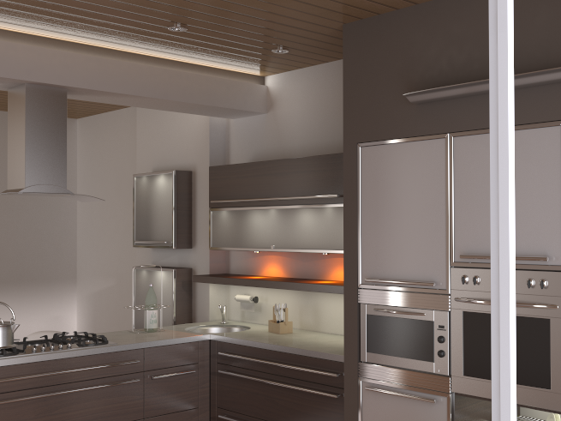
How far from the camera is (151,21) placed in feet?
13.5

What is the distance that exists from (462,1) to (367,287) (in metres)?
1.50

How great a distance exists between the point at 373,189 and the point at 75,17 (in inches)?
70.5

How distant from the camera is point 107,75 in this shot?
15.4 ft

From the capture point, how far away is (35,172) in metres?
4.47

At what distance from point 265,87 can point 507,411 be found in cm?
431

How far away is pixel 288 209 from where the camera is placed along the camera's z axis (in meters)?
4.86

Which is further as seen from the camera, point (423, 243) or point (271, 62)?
point (271, 62)

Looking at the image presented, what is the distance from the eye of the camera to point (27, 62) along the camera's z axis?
4.37 m

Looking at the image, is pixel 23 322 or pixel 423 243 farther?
pixel 23 322

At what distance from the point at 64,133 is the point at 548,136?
9.18ft

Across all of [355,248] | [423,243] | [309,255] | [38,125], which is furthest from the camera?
[309,255]

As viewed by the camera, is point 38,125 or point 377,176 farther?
point 38,125

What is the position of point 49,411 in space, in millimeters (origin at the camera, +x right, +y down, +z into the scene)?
(-1283, 1117, 4325)

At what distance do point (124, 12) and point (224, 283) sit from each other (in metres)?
2.12

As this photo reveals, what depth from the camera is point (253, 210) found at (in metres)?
5.12

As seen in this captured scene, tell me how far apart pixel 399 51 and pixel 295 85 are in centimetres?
157

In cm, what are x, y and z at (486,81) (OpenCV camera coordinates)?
(90, -56, 327)

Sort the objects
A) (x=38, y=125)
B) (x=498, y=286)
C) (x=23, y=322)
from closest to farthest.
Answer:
(x=498, y=286) < (x=38, y=125) < (x=23, y=322)

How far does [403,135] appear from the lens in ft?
12.4

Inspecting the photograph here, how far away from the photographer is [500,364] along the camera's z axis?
56.3 inches

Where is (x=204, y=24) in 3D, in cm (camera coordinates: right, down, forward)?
(-41, -100, 415)

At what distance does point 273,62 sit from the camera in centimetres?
505
